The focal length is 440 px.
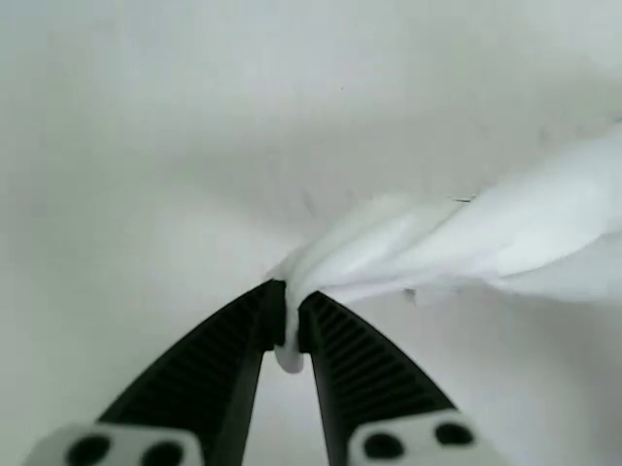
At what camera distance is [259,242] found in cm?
29.1

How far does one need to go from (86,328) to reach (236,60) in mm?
217

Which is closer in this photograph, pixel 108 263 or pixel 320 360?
pixel 320 360

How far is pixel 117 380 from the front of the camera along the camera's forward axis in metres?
0.32

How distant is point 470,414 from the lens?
0.27m

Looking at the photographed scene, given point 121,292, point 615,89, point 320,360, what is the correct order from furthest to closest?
point 121,292
point 615,89
point 320,360

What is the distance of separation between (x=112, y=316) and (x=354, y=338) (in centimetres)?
25.9

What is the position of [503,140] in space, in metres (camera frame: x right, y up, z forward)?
(0.113, 0.054, 0.259)

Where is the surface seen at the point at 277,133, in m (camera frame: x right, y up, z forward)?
(-0.022, 0.063, 0.283)

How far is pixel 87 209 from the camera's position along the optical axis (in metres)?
0.31

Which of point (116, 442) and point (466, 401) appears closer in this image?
point (116, 442)

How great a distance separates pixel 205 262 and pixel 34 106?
0.554 feet

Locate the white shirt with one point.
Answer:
(427, 244)

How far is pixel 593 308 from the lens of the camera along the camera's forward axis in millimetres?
258

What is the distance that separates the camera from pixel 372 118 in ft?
0.89

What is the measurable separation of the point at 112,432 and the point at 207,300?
9.03 inches

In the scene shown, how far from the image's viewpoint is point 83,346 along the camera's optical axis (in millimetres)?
321

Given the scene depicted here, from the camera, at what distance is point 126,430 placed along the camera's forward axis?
2.97 inches
